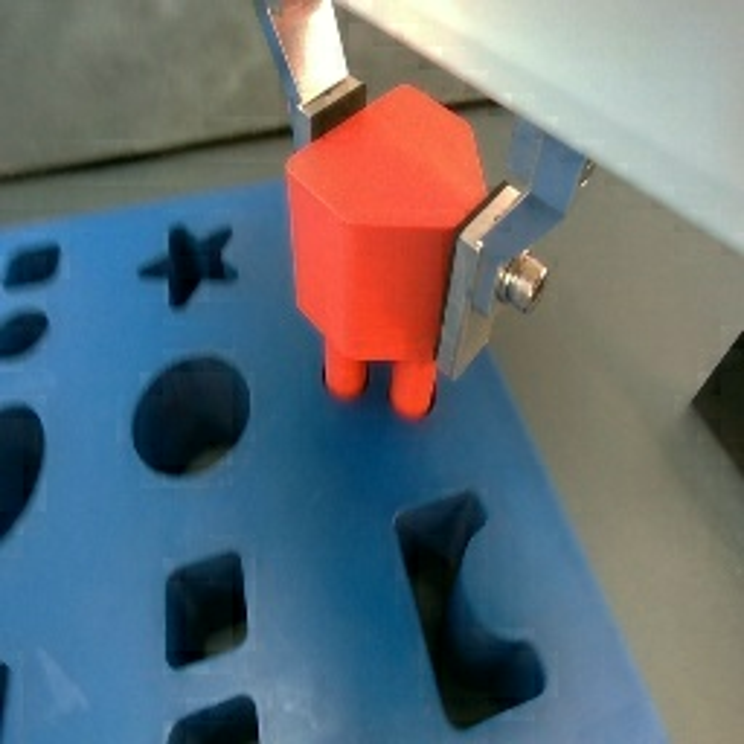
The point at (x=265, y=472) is 0.049 m above the table.
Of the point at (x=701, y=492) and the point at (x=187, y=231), the point at (x=701, y=492) is lower.
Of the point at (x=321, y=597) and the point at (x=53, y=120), the point at (x=53, y=120) is lower.
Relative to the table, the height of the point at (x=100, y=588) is 0.049 m.
